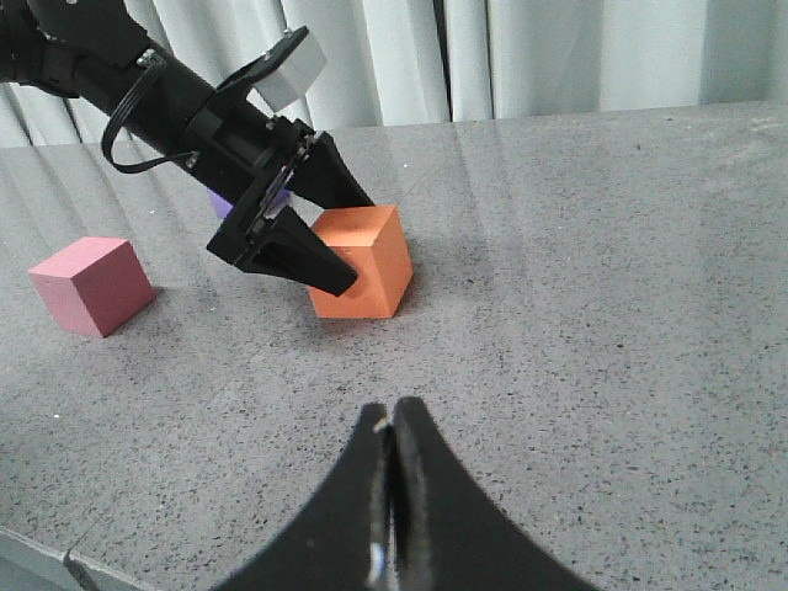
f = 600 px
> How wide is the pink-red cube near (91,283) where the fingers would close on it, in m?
About 0.081 m
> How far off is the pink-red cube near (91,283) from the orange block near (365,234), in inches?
About 9.0 in
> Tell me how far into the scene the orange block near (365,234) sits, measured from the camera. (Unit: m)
About 0.413 m
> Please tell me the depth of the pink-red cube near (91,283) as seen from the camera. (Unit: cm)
About 47.8 cm
